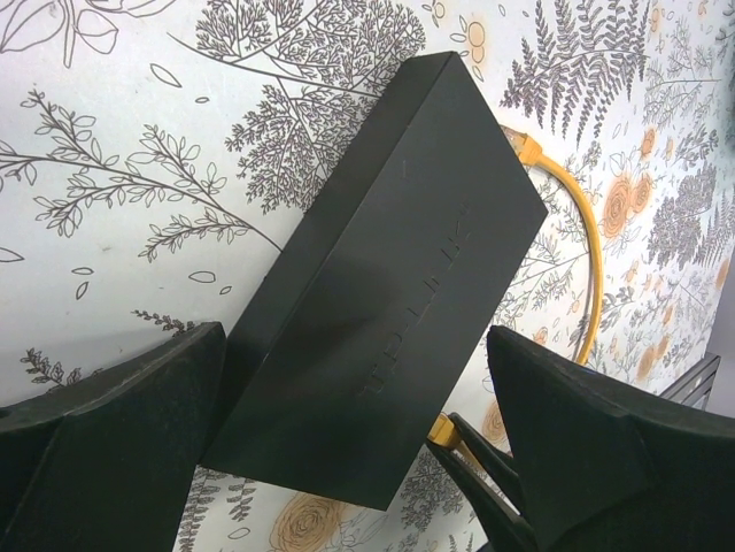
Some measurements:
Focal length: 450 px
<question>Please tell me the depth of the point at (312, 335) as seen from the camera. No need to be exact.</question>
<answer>6 inches</answer>
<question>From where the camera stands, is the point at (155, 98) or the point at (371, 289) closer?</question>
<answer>the point at (155, 98)</answer>
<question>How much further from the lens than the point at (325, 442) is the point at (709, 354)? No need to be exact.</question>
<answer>19 inches</answer>
